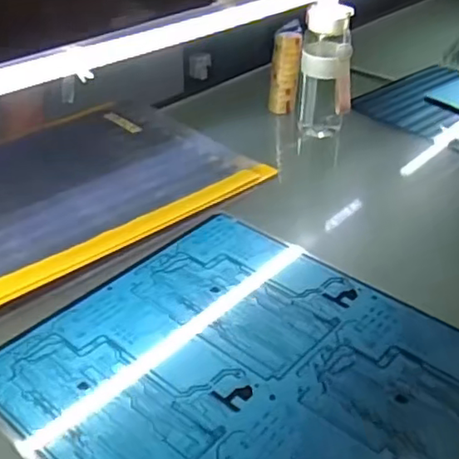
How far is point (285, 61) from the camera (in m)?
1.13
